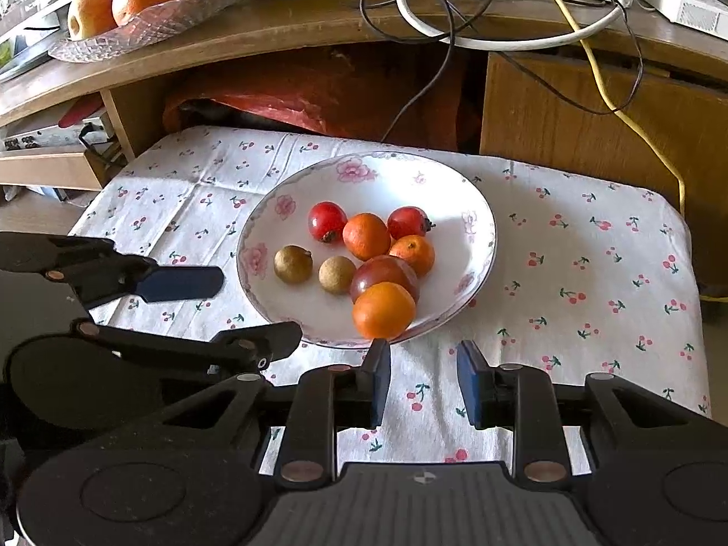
1. Considering only the image's vertical axis, to reach the flowered white plate at 383,181, which way does the orange at 385,307 need to move?
a. down b. up
b.
2. On the screen, to get to the cloth at 591,285, which vertical direction does the flowered white plate at 383,181 need to take?
a. up b. down
b.
3. Is the flowered white plate at 383,181 supposed to come closer to the camera or go farther from the camera to get to the orange at 385,307?
a. closer b. farther
a.
4. To put the flowered white plate at 383,181 where the cloth at 591,285 is, should it go right or left in the photo?
a. right b. left
a.
5. Which way along the image's horizontal axis does the cloth at 591,285 need to go to meet the orange at 385,307? Pick left or right.
a. right b. left
b.
